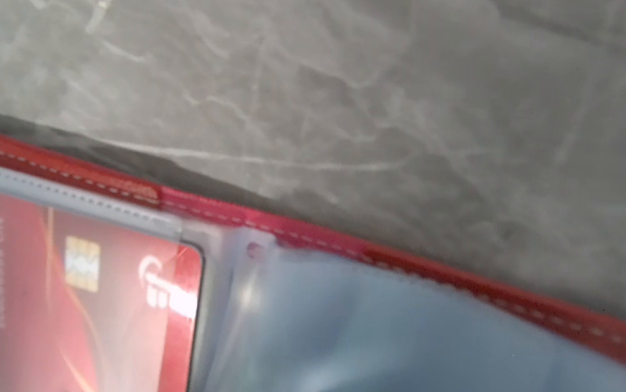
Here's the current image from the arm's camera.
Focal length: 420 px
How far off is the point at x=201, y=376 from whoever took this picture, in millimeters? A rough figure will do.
about 92mm
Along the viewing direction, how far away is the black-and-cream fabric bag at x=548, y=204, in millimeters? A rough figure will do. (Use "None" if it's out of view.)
None
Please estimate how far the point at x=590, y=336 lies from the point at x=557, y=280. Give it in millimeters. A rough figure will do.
about 11mm
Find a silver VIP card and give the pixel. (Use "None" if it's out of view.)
None
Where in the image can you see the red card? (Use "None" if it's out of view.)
x=92, y=356
